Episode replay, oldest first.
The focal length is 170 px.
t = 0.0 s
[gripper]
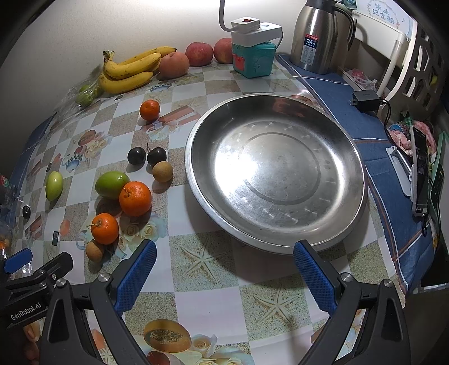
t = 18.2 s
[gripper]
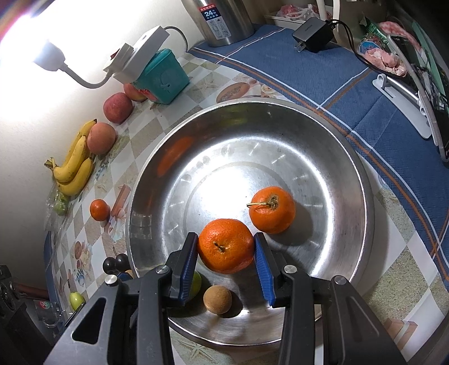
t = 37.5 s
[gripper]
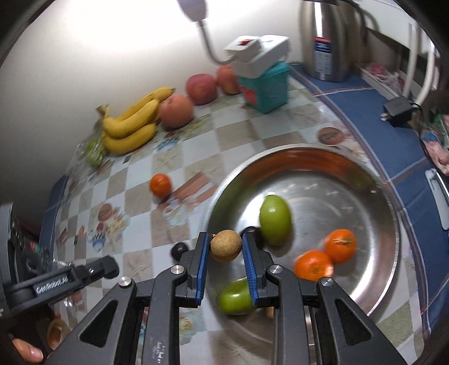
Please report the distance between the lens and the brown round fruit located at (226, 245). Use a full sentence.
The brown round fruit located at (226, 245) lies at roughly 11.8 cm from the camera.
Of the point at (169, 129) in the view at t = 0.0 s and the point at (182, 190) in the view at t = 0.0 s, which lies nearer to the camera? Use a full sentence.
The point at (169, 129) in the view at t = 0.0 s and the point at (182, 190) in the view at t = 0.0 s differ in depth, and the closer of them is the point at (182, 190) in the view at t = 0.0 s.
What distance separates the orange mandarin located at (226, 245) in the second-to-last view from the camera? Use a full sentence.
The estimated depth of the orange mandarin located at (226, 245) in the second-to-last view from the camera is 10.3 cm.
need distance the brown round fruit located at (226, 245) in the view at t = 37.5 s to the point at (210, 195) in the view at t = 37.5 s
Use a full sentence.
The distance separating the brown round fruit located at (226, 245) in the view at t = 37.5 s and the point at (210, 195) in the view at t = 37.5 s is roughly 13.0 cm.
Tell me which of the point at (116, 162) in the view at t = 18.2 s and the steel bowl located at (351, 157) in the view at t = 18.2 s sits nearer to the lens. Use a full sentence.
Between the point at (116, 162) in the view at t = 18.2 s and the steel bowl located at (351, 157) in the view at t = 18.2 s, the one closer to the camera is the steel bowl located at (351, 157) in the view at t = 18.2 s.
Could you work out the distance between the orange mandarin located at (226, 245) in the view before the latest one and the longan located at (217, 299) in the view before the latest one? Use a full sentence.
The actual distance between the orange mandarin located at (226, 245) in the view before the latest one and the longan located at (217, 299) in the view before the latest one is close to 5.8 cm.
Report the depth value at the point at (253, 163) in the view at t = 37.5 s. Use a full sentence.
The distance between the camera and the point at (253, 163) in the view at t = 37.5 s comes out to 20.8 cm.
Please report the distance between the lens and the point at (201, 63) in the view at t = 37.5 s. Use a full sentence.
The camera depth at the point at (201, 63) in the view at t = 37.5 s is 34.1 cm.
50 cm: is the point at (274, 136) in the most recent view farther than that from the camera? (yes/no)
No
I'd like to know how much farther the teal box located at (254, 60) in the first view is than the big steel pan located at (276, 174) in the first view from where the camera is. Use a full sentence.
The depth of the teal box located at (254, 60) in the first view exceeds that of the big steel pan located at (276, 174) in the first view by 6.6 cm.
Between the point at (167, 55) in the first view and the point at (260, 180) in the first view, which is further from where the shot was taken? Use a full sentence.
As for the point at (260, 180) in the first view and the point at (167, 55) in the first view, the farther away is the point at (167, 55) in the first view.
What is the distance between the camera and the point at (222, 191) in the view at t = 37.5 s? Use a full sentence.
The distance from the camera to the point at (222, 191) in the view at t = 37.5 s is 20.2 cm.
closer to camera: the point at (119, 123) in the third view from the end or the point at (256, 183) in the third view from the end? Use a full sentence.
From the camera's viewpoint, the closer of the point at (119, 123) in the third view from the end and the point at (256, 183) in the third view from the end is the point at (256, 183) in the third view from the end.
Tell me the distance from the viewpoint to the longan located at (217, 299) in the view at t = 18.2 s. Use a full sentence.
In camera coordinates, the longan located at (217, 299) in the view at t = 18.2 s has a depth of 12.2 cm.
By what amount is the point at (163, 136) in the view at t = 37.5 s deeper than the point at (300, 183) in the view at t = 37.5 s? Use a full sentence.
The front-to-back separation from the point at (300, 183) in the view at t = 37.5 s back to the point at (163, 136) in the view at t = 37.5 s is 13.6 cm.
